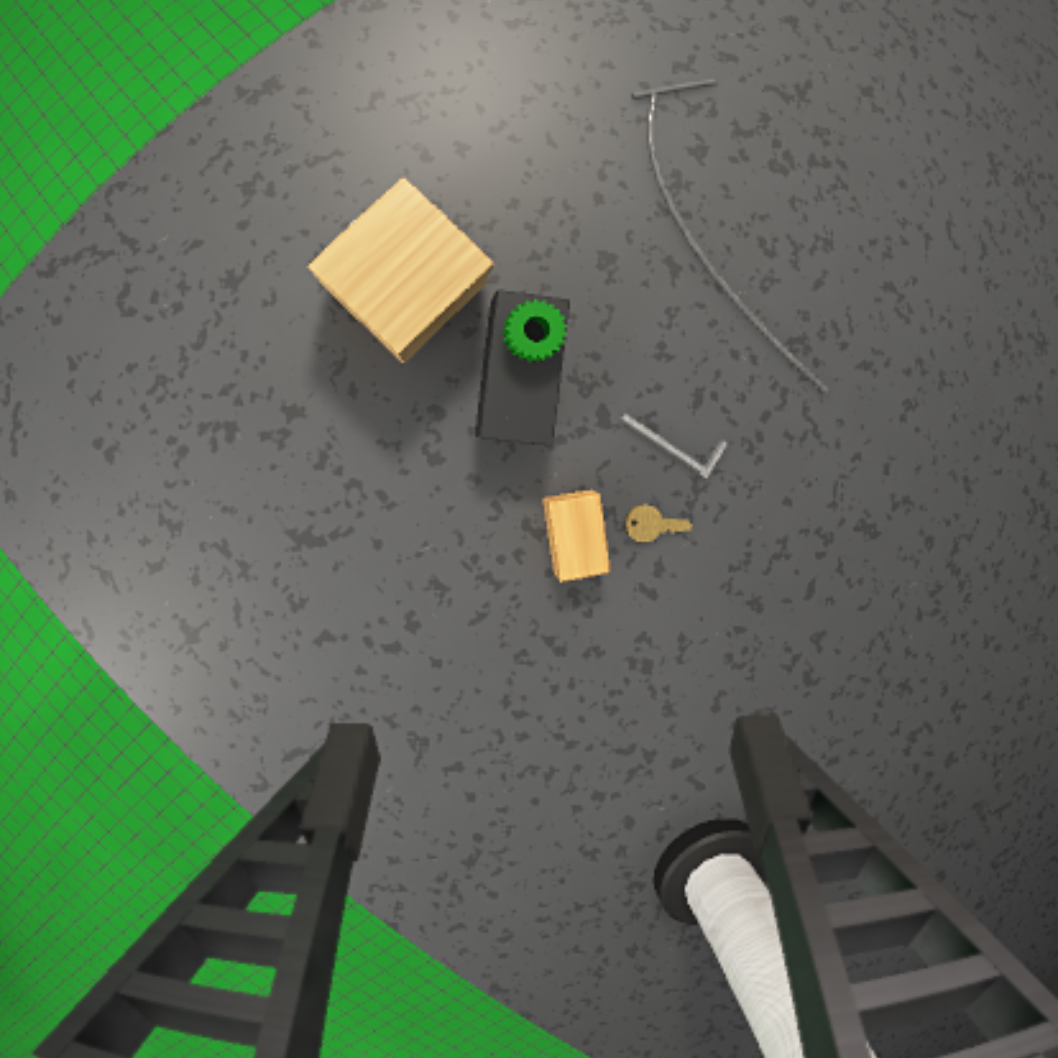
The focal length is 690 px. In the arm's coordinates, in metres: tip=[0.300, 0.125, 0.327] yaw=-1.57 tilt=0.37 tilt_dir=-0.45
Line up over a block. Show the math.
Block: pixel (576, 535)
Going straight down, the gripper lands at: (460, 496)
Error right in the picture ≈ 0.062 m
Error up in the picture ≈ -0.022 m
Picture right, in the arm's axes = (cos(yaw), sin(yaw)) = (cos(-1.57), sin(-1.57)) = (0.001, -1.000)
Picture up, in the arm's axes = (-sin(yaw), cos(yaw)) = (1.000, 0.001)
Move = error right × picture right + error up × picture up = 0.062 × (0.001, -1.000) + (-0.022) × (1.000, 0.001) = (-0.022, -0.062) m
New position = tip + move = (0.300, 0.125) + (-0.022, -0.062) = (0.278, 0.063) m
Distance to move = √((-0.022)² + (-0.062)²) = 0.066 m
Lined up before moving (within 0.02 m)? 0.066 ≥ 0.02, so no
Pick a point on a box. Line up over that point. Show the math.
Box: pixel (517, 379)
Going straight down, the gripper lands at: (460, 496)
Error right in the picture ≈ 0.029 m
Error up in the picture ≈ 0.064 m
Picture right, in the arm's axes = (cos(yaw), sin(yaw)) = (cos(-1.57), sin(-1.57)) = (0.001, -1.000)
Picture up, in the arm's axes = (-sin(yaw), cos(yaw)) = (1.000, 0.001)
Move = error right × picture right + error up × picture up = 0.029 × (0.001, -1.000) + 0.064 × (1.000, 0.001) = (0.064, -0.029) m
New position = tip + move = (0.300, 0.125) + (0.064, -0.029) = (0.364, 0.096) m
Distance to move = √(0.064² + (-0.029)²) = 0.070 m
Lined up before moving (within 0.02 m)? 0.070 ≥ 0.02, so no
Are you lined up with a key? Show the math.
Key: pixel (652, 522)
Going straight down, the gripper lands at: (460, 496)
Error right in the picture ≈ 0.113 m
Error up in the picture ≈ -0.020 m
Picture right, in the arm's axes = (cos(yaw), sin(yaw)) = (cos(-1.57), sin(-1.57)) = (0.001, -1.000)
Picture up, in the arm's axes = (-sin(yaw), cos(yaw)) = (1.000, 0.001)
Move = error right × picture right + error up × picture up = 0.113 × (0.001, -1.000) + (-0.020) × (1.000, 0.001) = (-0.020, -0.113) m
New position = tip + move = (0.300, 0.125) + (-0.020, -0.113) = (0.280, 0.012) m
Distance to move = √((-0.020)² + (-0.113)²) = 0.115 m
Lined up (within 0.02 m)? 0.115 ≥ 0.02, so no
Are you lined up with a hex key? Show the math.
Hex key: pixel (675, 451)
Going straight down, the gripper lands at: (460, 496)
Error right in the picture ≈ 0.127 m
Error up in the picture ≈ 0.023 m
Picture right, in the arm's axes = (cos(yaw), sin(yaw)) = (cos(-1.57), sin(-1.57)) = (0.001, -1.000)
Picture up, in the arm's axes = (-sin(yaw), cos(yaw)) = (1.000, 0.001)
Move = error right × picture right + error up × picture up = 0.127 × (0.001, -1.000) + 0.023 × (1.000, 0.001) = (0.023, -0.127) m
New position = tip + move = (0.300, 0.125) + (0.023, -0.127) = (0.323, -0.002) m
Distance to move = √(0.023² + (-0.127)²) = 0.129 m
Lined up (within 0.02 m)? 0.129 ≥ 0.02, so no
